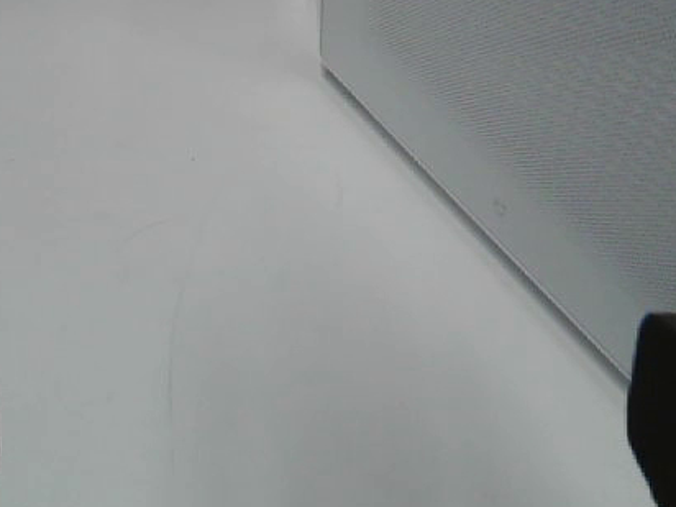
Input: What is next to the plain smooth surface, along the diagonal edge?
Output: A pale panel with a dotted texture is next to the plain surface.
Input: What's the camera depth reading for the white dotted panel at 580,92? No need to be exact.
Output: ~0.35 m
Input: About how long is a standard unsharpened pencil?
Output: A standard unsharpened pencil is about 19 centimetres long.
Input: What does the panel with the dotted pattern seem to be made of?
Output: It seems to be made of thin metal with many small holes, though it could be plastic.
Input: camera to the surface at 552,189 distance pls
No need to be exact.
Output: ~0.40 m
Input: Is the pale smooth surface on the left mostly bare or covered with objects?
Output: Mostly bare
